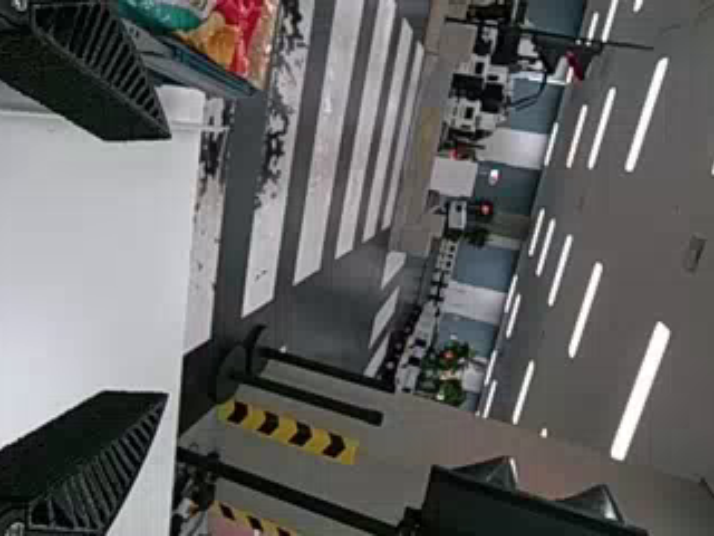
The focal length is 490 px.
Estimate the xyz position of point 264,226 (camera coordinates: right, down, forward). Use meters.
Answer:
(-0.520, -0.232, 2.695)

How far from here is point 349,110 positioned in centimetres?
365.3

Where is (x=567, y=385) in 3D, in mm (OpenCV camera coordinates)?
(2636, 1471, 6137)

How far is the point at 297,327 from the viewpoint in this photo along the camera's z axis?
12.275 feet

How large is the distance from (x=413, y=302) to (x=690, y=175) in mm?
9040

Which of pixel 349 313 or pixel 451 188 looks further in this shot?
pixel 451 188

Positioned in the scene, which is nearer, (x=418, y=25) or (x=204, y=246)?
(x=204, y=246)

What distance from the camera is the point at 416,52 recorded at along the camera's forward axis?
5.420 m

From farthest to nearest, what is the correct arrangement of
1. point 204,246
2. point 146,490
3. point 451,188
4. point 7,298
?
point 451,188 → point 204,246 → point 146,490 → point 7,298

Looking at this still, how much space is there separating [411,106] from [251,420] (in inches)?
180.31

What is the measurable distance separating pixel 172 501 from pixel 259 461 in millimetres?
499

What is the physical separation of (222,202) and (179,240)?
5.304ft

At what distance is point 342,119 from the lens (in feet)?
11.640

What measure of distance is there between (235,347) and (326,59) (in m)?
1.833

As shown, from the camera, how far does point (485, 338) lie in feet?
50.002

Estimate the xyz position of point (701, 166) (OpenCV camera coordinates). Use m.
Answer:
(2.739, -0.810, 3.903)

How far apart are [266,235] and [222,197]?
1.939 ft

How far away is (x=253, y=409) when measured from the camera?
8.707 feet

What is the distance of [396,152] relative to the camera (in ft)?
18.700

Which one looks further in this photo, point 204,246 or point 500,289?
point 500,289

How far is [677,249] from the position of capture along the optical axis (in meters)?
3.942

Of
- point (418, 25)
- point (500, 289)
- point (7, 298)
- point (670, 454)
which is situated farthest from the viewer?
point (500, 289)

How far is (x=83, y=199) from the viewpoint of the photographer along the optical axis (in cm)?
46.9
